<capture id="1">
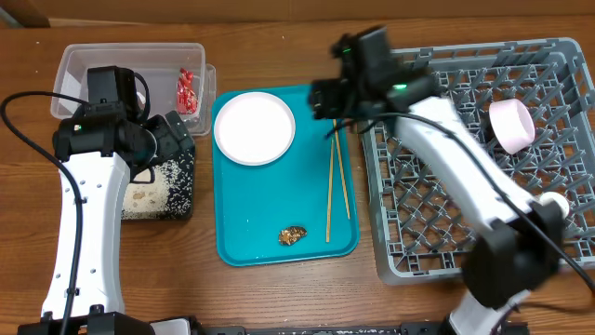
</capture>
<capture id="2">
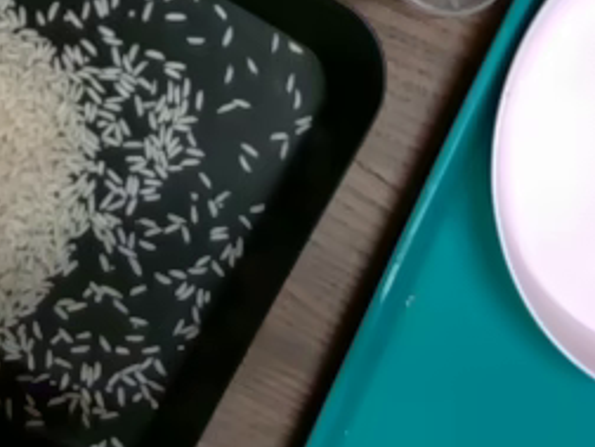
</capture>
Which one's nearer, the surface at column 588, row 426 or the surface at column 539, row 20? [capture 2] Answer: The surface at column 539, row 20.
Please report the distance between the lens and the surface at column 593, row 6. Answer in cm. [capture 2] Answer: 27.6 centimeters.
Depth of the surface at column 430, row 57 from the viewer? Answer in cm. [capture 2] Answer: 28.1 centimeters.
